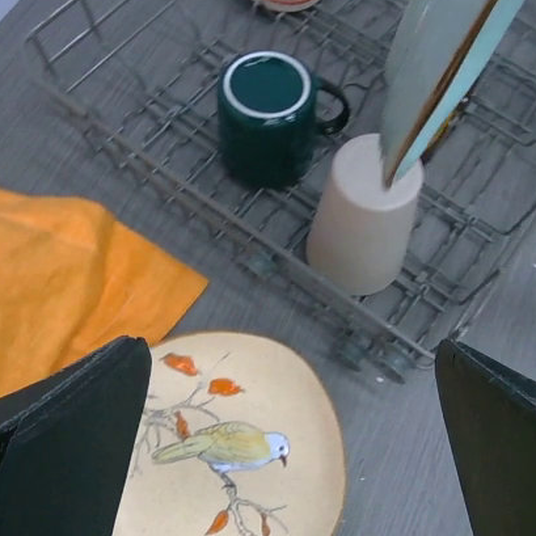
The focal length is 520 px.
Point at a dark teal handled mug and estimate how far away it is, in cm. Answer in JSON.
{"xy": [268, 119], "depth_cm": 40.2}
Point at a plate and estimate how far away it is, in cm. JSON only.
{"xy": [224, 520], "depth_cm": 38.2}
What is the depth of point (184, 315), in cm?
44.2
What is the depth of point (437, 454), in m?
0.416
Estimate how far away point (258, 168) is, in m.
0.450
